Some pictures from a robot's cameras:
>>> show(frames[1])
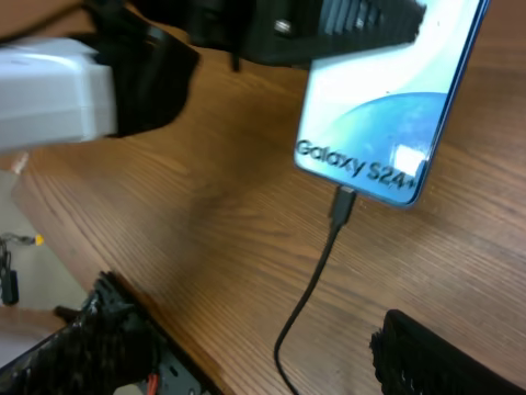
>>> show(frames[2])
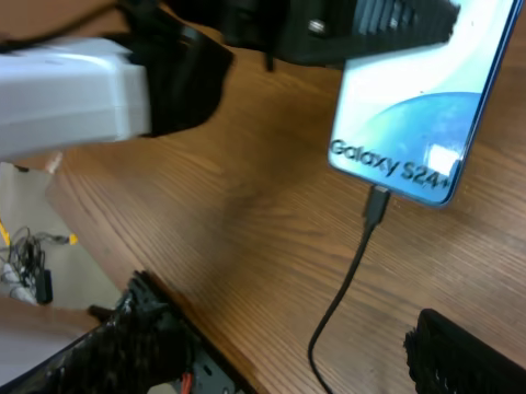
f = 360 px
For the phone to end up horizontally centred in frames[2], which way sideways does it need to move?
left

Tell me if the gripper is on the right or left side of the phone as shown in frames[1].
left

